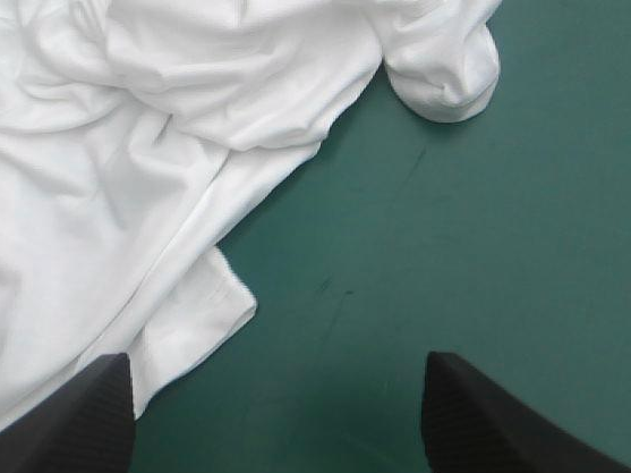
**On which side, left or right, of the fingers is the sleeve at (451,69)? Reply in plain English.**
To reach the sleeve at (451,69), the hand has to go right.

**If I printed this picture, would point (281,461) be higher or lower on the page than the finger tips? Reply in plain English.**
In the picture, point (281,461) appears lower than the finger tips.

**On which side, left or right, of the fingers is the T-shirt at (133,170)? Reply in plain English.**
To reach the T-shirt at (133,170), the hand has to go left.

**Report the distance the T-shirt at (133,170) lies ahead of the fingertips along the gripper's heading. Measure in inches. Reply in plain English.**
The forward offset of the T-shirt at (133,170) from the gripper's fingertips along the gripper's axis is 8.1 inches.

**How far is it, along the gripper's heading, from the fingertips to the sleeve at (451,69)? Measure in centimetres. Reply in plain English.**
The forward distance from the fingertips along the tool axis to the sleeve at (451,69) is 19.6 centimetres.

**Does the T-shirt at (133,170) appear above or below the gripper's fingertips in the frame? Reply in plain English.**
In the frame, the T-shirt at (133,170) is above the gripper's fingertips.

